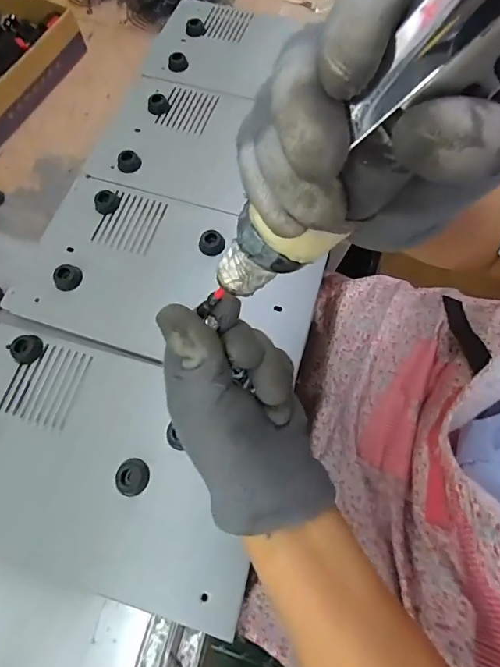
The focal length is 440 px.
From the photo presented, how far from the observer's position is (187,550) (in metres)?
0.35

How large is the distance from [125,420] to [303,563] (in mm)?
183

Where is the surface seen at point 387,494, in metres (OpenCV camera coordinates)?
(0.128, 0.137, 0.443)

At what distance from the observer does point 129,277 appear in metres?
0.41

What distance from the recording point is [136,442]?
0.38m

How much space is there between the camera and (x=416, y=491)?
0.43 metres

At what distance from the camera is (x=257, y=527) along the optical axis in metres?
0.24

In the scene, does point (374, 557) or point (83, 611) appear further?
point (374, 557)

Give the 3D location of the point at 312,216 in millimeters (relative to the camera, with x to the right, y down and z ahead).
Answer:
(21, -41, 140)

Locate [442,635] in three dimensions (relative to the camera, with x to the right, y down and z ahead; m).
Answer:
(0.151, 0.223, 0.398)

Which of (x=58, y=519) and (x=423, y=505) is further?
(x=423, y=505)

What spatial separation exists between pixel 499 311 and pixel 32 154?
1.819 ft

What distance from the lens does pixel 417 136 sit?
4.16 inches

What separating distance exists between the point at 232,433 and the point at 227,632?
16.7cm

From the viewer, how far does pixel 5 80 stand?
0.43 m

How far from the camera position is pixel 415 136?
0.11 meters

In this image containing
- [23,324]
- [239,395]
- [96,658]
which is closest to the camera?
[239,395]

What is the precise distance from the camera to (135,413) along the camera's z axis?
381mm

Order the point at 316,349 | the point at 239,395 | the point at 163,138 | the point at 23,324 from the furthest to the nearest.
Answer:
the point at 316,349 > the point at 163,138 > the point at 23,324 > the point at 239,395

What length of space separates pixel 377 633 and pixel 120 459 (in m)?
0.21

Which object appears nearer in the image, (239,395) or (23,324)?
(239,395)

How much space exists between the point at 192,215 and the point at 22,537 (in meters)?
0.29

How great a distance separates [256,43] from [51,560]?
0.55 meters
